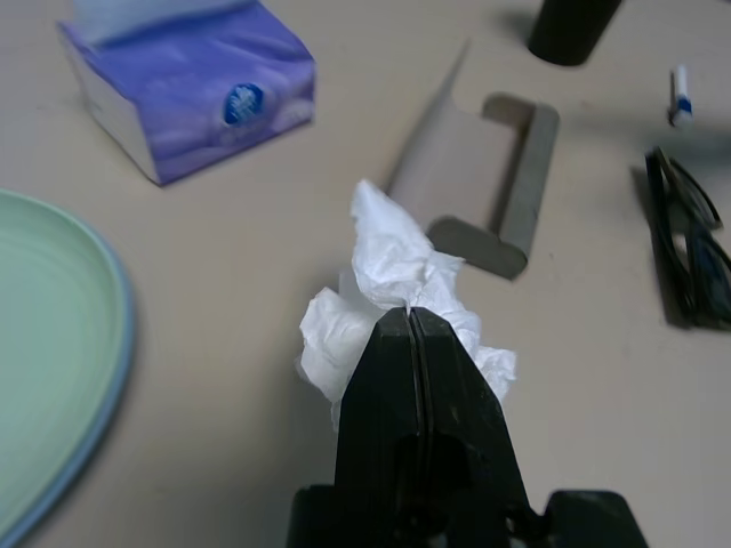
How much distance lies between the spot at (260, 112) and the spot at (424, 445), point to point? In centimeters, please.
24.2 cm
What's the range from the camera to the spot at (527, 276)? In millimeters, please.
253 mm
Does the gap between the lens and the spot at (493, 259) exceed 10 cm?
yes
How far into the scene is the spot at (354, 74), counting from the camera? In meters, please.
0.360 m
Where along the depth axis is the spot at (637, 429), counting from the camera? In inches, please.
8.1 in
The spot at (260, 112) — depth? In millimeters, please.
269 mm
